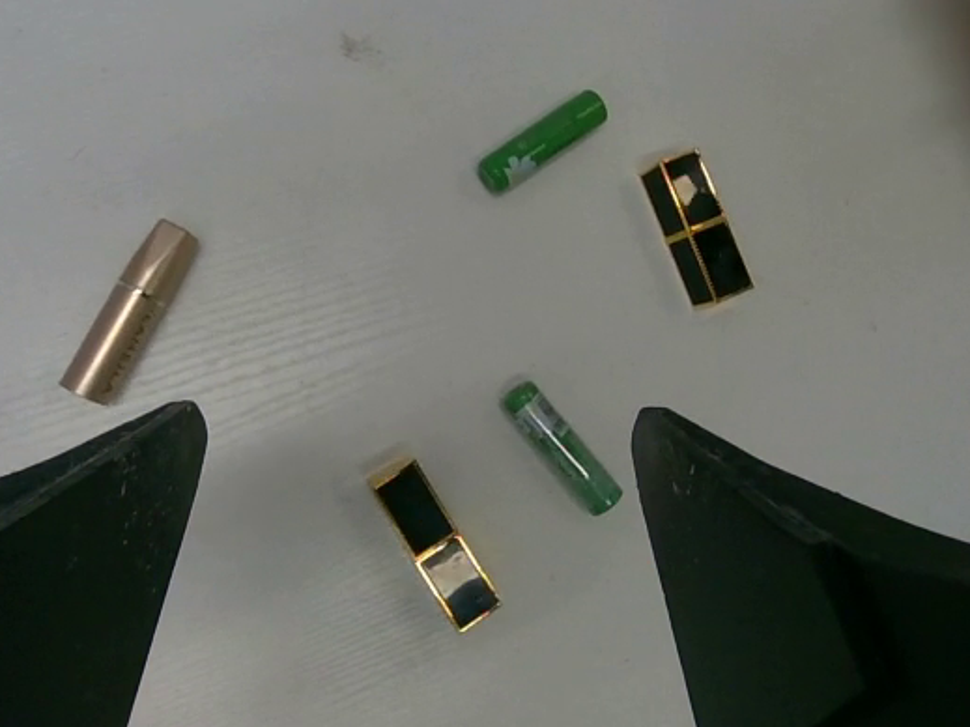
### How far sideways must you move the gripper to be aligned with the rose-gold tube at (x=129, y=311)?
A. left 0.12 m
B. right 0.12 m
A

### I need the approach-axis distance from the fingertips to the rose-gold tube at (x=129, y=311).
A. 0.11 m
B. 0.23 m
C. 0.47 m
A

